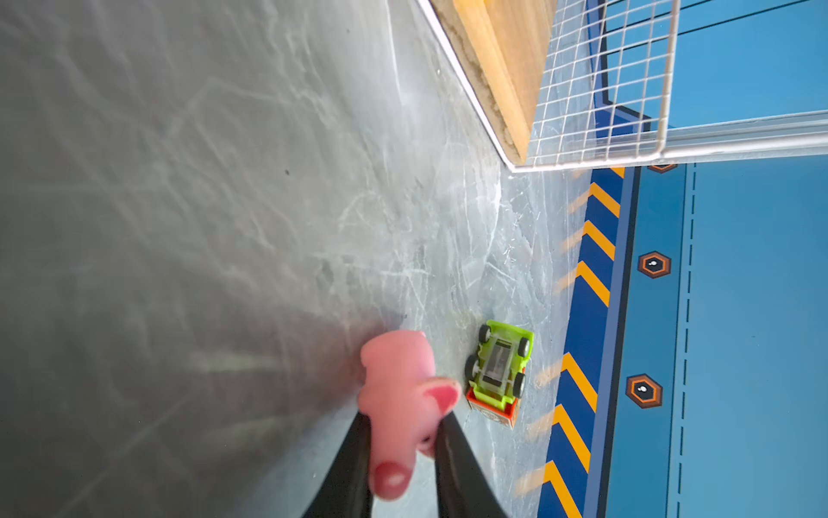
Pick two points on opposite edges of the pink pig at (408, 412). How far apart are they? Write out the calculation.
Real size ≈ 2.5 cm
Edge pixels: (369, 419), (454, 406)
Apparent size = √((454 - 369)² + (419 - 406)²) = 86 px
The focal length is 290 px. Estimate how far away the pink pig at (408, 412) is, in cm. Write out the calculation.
Distance from the camera = focal length · real size / apparent size = 290 · 2.5 / 86 = 8.4 cm
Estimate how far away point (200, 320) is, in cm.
6.5
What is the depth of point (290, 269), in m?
0.081
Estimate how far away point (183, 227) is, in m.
0.061
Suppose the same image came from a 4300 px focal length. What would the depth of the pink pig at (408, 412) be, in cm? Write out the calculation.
Distance from the camera = focal length · real size / apparent size = 4300 · 2.5 / 86 = 125.0 cm
